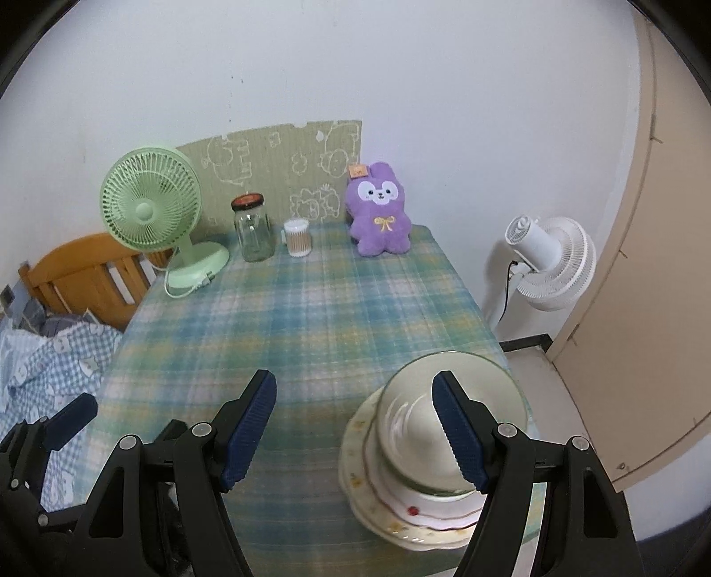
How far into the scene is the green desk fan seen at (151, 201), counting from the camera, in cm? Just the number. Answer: 34.7
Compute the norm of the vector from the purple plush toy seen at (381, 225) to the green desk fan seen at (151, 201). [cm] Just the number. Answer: 45.4
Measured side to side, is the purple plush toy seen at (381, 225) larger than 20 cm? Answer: No.
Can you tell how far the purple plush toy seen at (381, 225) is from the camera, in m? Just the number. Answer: 0.559
